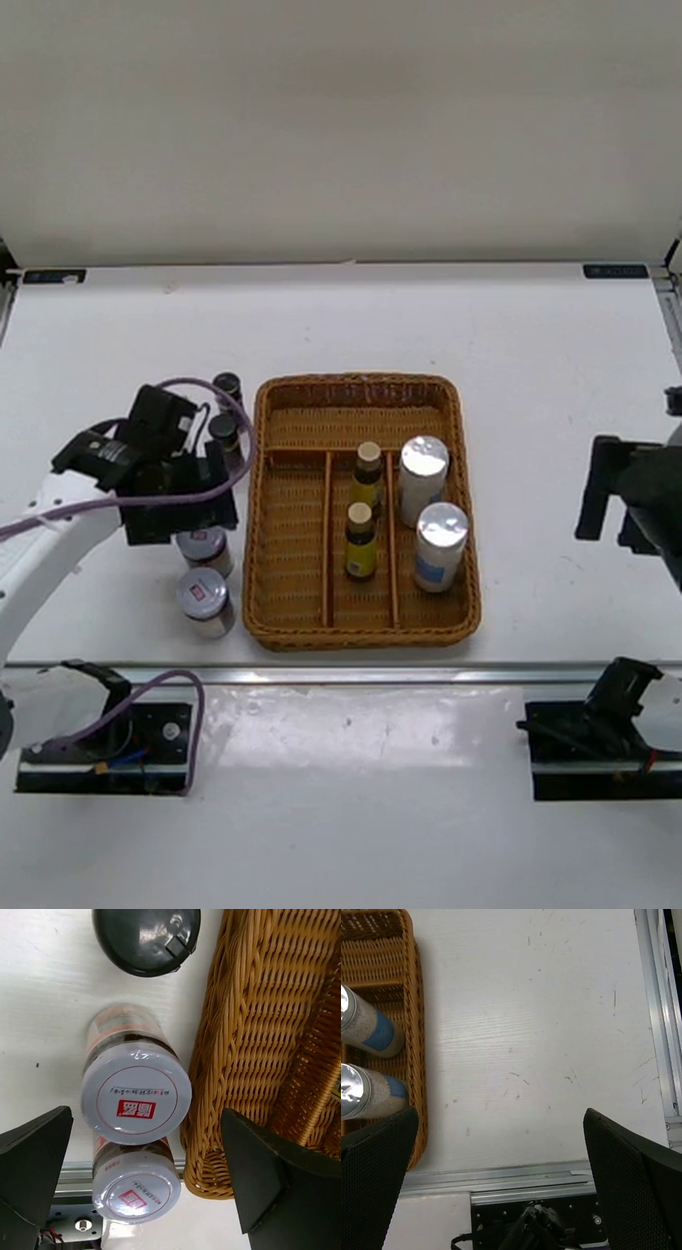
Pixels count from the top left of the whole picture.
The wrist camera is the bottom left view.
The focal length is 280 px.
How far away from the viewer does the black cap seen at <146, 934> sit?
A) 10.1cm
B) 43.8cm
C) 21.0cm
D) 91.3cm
A
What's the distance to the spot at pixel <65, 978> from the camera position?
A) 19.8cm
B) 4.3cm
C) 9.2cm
A
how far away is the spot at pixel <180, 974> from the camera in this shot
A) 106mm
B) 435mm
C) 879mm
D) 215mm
D
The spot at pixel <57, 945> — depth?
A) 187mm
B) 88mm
A
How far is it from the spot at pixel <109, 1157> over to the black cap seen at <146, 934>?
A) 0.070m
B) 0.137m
B
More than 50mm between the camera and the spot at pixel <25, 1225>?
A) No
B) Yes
B
